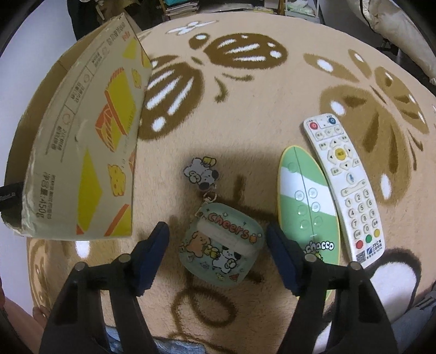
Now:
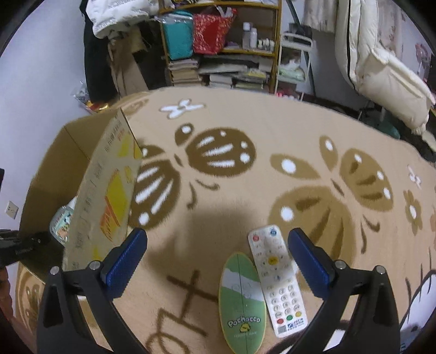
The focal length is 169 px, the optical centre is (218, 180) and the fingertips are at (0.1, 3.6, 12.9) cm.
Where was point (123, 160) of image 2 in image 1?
[129, 61]
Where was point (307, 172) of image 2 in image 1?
[345, 74]
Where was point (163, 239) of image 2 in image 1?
[187, 140]
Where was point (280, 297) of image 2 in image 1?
[357, 206]
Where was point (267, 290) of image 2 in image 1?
[341, 195]
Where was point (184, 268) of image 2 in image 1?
[223, 175]
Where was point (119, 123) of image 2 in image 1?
[123, 25]
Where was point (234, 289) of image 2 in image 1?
[298, 198]
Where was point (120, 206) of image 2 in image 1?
[127, 110]
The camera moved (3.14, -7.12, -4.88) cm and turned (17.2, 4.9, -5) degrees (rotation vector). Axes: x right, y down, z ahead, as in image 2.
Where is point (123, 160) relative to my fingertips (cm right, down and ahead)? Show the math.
Match in image 1: (129, 61)
Lens distortion: too large to triangulate
Estimated depth ~ 21.2 cm
Right of the camera ~ -13.6 cm
Down from the camera ~ -2.9 cm
Offset = (right, down, depth) - fingertips = (-13.6, -2.9, 21.2) - (0.1, 3.6, 12.9) = (-13.7, -6.5, 8.3) cm
Is that point where the fingertips would close? no
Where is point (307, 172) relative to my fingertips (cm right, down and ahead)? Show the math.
Match in image 1: (345, 74)
Lens distortion: too large to triangulate
Estimated depth ~ 25.5 cm
Right of the camera ~ 15.0 cm
Down from the camera ~ -1.4 cm
Offset = (right, down, depth) - fingertips = (15.0, -1.4, 25.5) - (0.1, 3.6, 12.9) = (14.9, -5.0, 12.6) cm
Is that point where the fingertips would close? no
